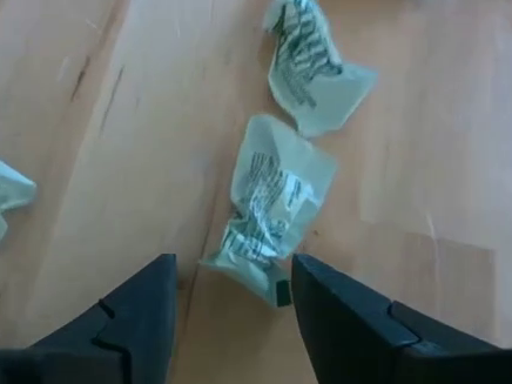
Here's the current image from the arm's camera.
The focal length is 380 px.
State the distance between the gripper fingertips and the green-and-white paper sweetener packet at pixel (283, 176). I need it in metres.
Answer:
0.032 meters
